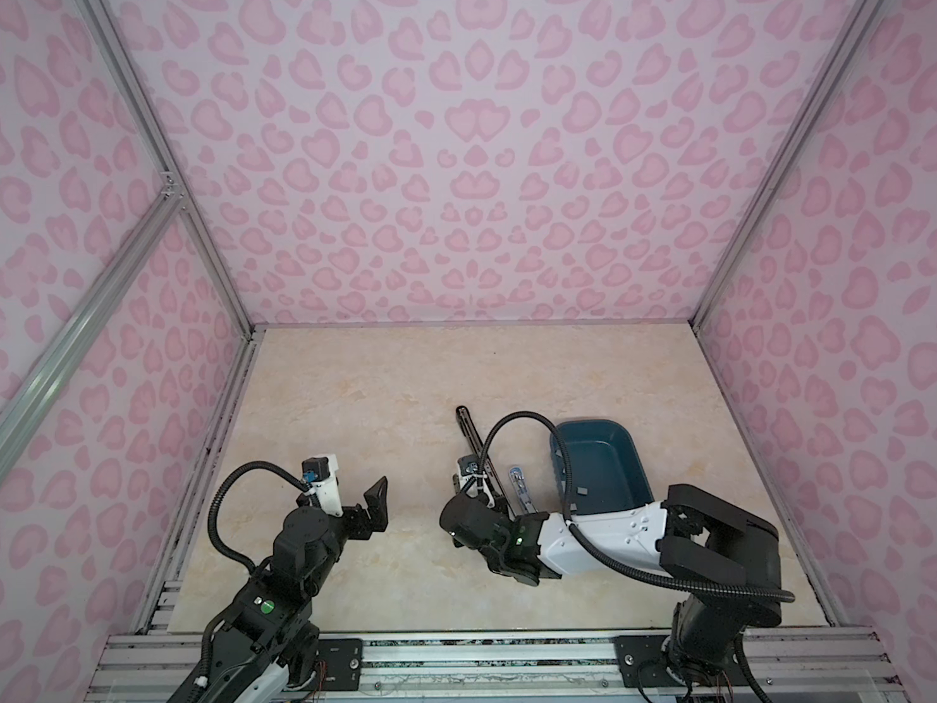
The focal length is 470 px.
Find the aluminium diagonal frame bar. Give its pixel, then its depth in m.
(136, 245), 0.815 m
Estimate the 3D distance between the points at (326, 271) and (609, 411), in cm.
73.9
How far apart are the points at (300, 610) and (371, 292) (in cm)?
77.9
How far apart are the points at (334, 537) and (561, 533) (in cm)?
32.1
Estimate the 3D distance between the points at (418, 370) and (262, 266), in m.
0.448
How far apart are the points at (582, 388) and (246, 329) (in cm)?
87.0
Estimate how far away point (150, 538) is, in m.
0.892
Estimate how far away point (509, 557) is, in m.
0.632
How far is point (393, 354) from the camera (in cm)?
119.6
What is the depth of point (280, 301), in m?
1.217
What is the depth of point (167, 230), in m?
0.901
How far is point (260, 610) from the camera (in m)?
0.575
